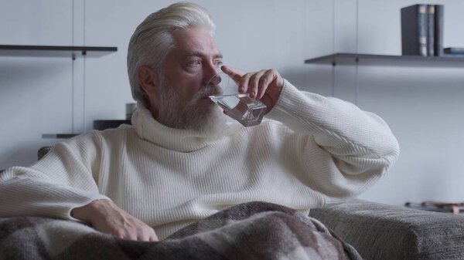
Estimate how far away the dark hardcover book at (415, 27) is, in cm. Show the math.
Edge pixels: (413, 4), (413, 55)
Actual size ≈ 22.2 cm
Apparent size = 55 - 4 = 51 px
Focal length ≈ 700 px
Distance = focal length * actual size / apparent size = 700 * 22.2 / 51 = 304.7 cm
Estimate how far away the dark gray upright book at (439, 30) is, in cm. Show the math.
Edge pixels: (439, 4), (438, 56)
Actual size ≈ 22.6 cm
Apparent size = sqrt((439 - 438)^2 + (56 - 4)^2) = 52 px
Distance = focal length * actual size / apparent size = 700 * 22.6 / 52 = 304.2 cm
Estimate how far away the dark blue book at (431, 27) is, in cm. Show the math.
Edge pixels: (431, 4), (430, 56)
Actual size ≈ 22.6 cm
Apparent size = sqrt((431 - 430)^2 + (56 - 4)^2) = 52 px
Distance = focal length * actual size / apparent size = 700 * 22.6 / 52 = 304.2 cm
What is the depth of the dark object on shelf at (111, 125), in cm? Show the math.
Edge pixels: (92, 124), (130, 123)
Actual size ≈ 14.5 cm
Apparent size = sqrt((130 - 92)^2 + (124 - 123)^2) = 38 px
Distance = focal length * actual size / apparent size = 700 * 14.5 / 38 = 267.1 cm
